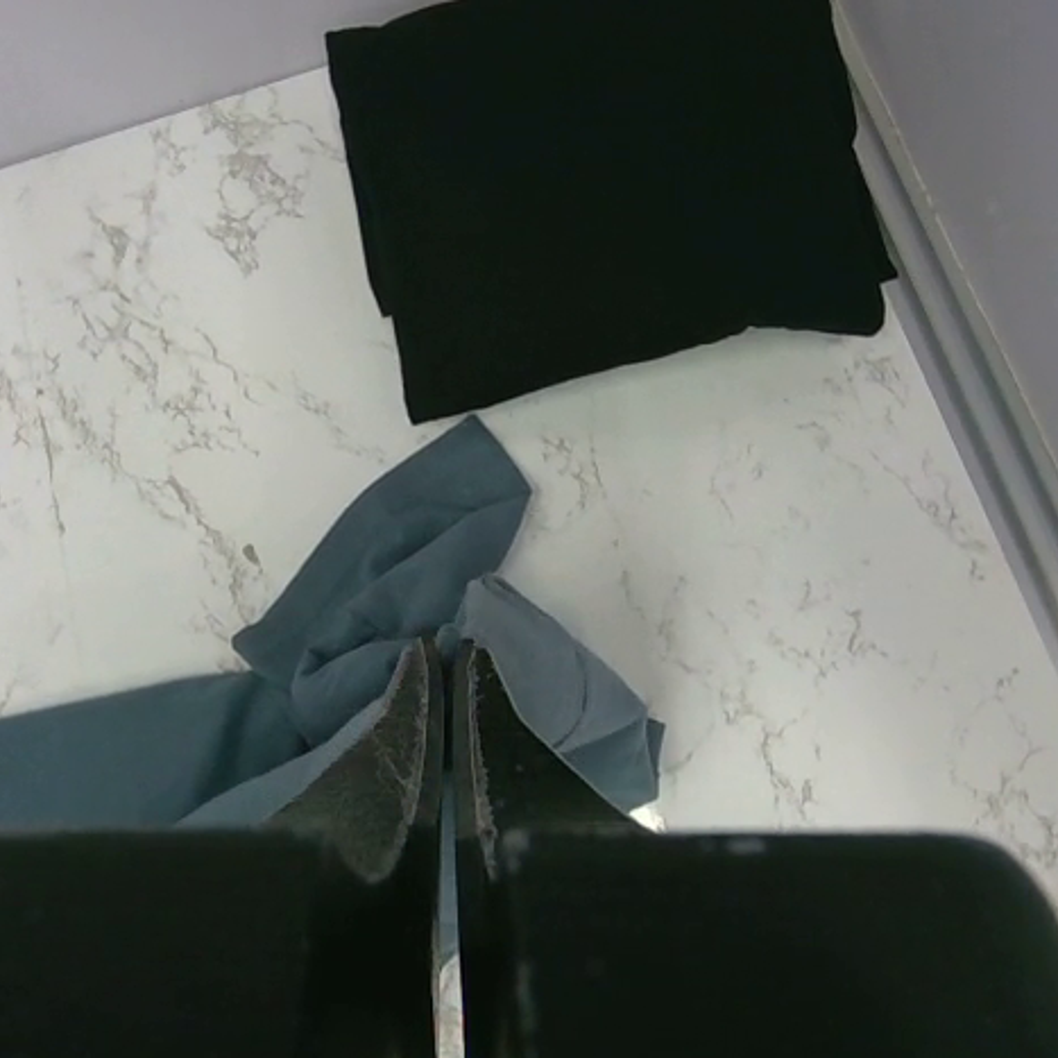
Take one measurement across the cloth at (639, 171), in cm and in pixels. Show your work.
Real size ≈ 28.1 cm
Edges: (361, 226), (852, 130)
Apparent size = √((852 − 361)² + (226 − 130)²) = 500 px
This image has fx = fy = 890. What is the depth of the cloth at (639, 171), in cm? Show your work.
Distance = focal length × real size / apparent size = 890 × 28.1 / 500 = 50.0 cm
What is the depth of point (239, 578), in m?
0.517
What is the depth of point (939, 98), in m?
0.530
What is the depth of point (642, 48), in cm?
49.4
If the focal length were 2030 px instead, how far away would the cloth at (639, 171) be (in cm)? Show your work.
Distance = focal length × real size / apparent size = 2030 × 28.1 / 500 = 114.1 cm
